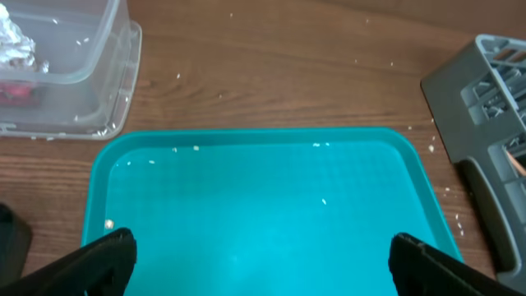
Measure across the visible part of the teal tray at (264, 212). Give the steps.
True span ~ 41.4 cm
Edge pixels: (85, 212), (441, 212)
Span in pixels = 441 - 85 = 356 px
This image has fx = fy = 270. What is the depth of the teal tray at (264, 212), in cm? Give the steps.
Distance from the camera = focal length * true span / span in pixels = 270 * 41.4 / 356 = 31.4 cm
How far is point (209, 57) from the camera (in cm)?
39.3
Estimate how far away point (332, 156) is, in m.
0.362
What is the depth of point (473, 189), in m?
0.384
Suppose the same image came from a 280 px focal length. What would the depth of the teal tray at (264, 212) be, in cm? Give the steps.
Distance from the camera = focal length * true span / span in pixels = 280 * 41.4 / 356 = 32.6 cm
